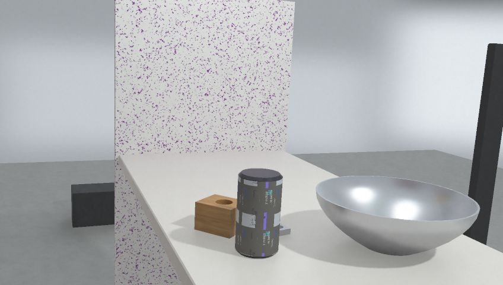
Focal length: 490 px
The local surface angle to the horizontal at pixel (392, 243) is 43°.
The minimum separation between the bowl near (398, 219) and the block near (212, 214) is 115 millimetres.
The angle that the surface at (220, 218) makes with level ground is 90°.
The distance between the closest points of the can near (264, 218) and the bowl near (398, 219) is 65 millimetres.
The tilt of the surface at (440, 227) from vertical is 13°.
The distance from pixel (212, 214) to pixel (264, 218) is 128 millimetres.
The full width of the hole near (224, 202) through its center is 29 millimetres.
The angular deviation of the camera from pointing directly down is 80°.
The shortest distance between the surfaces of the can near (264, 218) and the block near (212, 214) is 29 millimetres.
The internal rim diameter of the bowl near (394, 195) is 244 millimetres.
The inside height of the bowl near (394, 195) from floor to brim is 80 millimetres.
